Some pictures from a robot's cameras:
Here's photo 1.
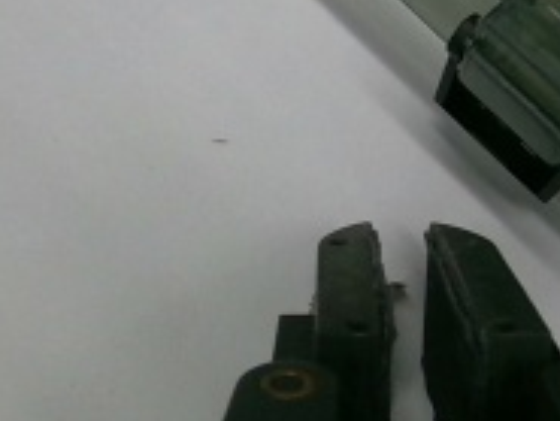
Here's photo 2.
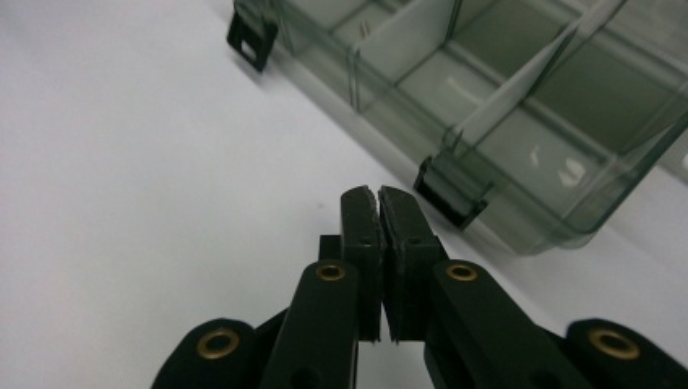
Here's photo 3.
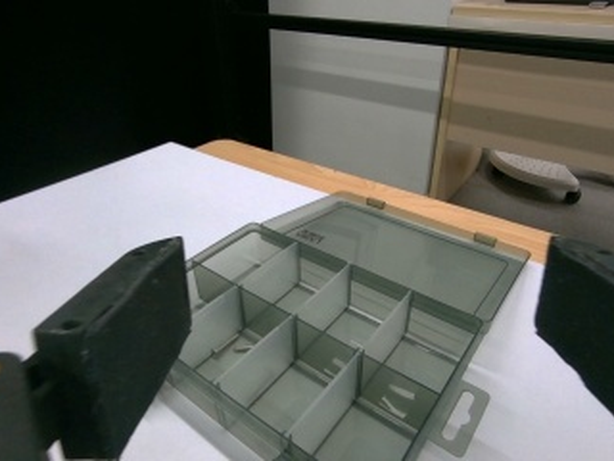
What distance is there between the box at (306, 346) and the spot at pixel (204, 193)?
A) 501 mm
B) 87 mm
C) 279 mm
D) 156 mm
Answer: C
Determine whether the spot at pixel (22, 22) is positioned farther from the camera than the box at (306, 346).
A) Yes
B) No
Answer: A
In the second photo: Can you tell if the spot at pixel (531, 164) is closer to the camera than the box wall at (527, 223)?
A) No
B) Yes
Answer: A
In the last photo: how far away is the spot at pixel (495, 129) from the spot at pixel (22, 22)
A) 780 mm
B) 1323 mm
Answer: B
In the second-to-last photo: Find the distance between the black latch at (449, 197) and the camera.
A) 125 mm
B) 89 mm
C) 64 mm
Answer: A
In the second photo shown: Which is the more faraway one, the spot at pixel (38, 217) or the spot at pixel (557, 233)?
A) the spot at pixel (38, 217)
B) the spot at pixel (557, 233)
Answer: A
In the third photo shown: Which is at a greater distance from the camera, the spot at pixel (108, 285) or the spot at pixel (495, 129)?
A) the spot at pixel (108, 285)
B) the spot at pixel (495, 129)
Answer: B
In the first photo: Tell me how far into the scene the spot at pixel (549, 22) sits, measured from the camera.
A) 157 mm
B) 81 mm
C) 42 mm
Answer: B
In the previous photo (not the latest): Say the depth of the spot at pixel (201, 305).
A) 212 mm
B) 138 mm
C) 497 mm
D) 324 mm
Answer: B
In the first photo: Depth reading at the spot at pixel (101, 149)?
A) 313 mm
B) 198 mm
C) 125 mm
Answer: C
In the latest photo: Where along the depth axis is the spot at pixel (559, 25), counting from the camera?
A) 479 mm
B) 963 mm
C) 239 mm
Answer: B
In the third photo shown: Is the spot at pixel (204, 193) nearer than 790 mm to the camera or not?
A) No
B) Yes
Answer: B
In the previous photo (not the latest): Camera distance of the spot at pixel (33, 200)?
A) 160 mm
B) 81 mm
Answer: A
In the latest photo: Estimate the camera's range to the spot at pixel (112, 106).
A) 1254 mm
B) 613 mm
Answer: A
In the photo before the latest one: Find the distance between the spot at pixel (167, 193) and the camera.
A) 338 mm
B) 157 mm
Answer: B
